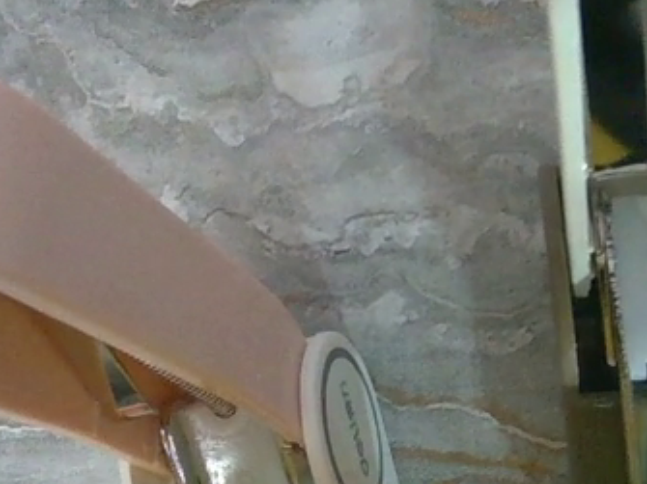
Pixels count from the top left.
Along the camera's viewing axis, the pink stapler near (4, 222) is 2 in out.
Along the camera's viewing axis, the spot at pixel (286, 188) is 4 in out.
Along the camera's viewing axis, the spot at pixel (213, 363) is 3 in out.
